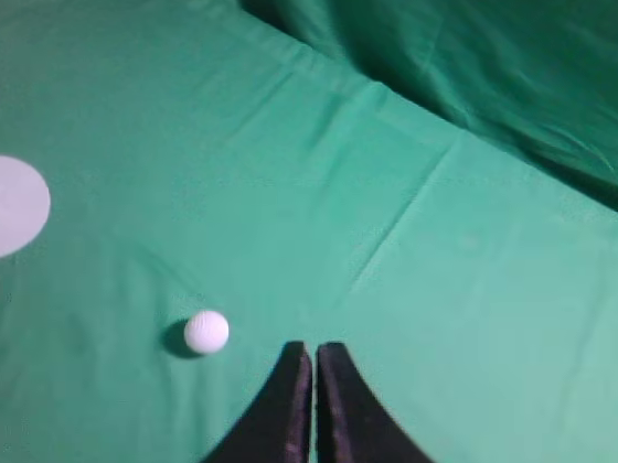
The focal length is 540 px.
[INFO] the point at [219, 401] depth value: 0.507 meters.
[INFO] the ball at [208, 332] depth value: 0.502 meters.
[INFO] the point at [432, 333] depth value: 0.551 meters.
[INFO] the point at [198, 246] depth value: 0.583 meters.
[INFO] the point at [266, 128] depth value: 0.668 meters.
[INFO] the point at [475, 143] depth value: 0.675 meters.
